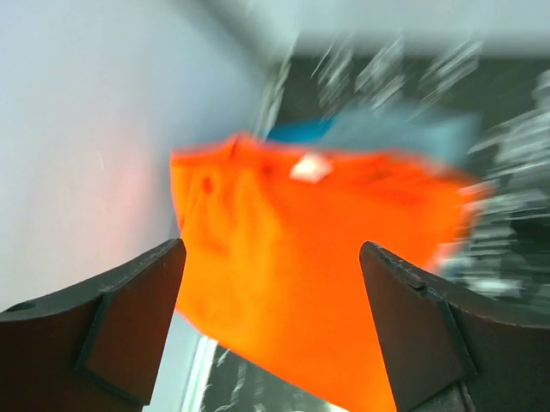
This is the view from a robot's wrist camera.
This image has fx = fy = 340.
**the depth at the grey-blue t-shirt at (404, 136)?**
11.7 in

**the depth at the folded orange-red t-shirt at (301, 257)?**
10.8 in

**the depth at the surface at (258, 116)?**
16.2 in

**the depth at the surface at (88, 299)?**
3.2 in

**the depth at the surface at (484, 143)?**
11.6 in

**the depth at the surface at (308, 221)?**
11.0 in

